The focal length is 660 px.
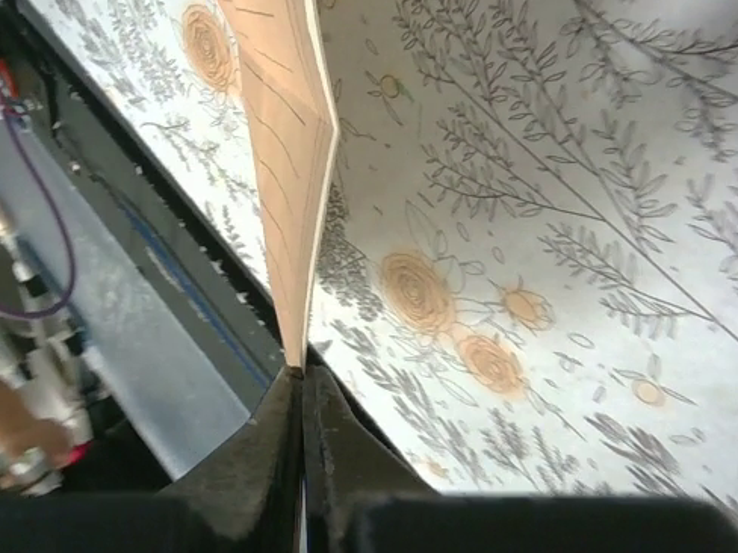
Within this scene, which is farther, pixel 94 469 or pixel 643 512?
pixel 94 469

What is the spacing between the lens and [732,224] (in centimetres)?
17.2

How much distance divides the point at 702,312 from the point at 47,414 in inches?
43.39

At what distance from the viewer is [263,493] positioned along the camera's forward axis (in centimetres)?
7.5

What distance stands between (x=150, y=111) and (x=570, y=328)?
26.7 centimetres

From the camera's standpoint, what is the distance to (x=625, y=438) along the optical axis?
0.234 m

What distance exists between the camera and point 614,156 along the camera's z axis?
185 millimetres

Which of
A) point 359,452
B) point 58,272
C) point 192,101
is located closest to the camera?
point 359,452

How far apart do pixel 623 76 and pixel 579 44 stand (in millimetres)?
14

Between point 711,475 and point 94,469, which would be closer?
point 711,475

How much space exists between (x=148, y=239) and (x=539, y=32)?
358 mm

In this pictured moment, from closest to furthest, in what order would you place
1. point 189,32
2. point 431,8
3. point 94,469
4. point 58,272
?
point 431,8, point 189,32, point 58,272, point 94,469

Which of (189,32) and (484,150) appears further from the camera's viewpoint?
(189,32)

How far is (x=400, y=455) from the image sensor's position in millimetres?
361

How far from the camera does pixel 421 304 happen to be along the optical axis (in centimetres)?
27.9

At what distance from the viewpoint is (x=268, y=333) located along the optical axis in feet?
1.337

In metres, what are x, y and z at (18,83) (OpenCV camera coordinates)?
(-0.276, -0.152, 0.494)

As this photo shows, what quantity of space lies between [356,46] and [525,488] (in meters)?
0.198

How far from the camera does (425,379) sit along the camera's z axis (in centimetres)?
30.5

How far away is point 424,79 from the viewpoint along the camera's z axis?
21.8 centimetres

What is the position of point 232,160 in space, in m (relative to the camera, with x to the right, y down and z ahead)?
(-0.071, -0.059, 0.333)

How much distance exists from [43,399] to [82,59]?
2.754ft

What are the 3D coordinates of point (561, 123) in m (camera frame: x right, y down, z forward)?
(0.054, -0.043, 0.191)
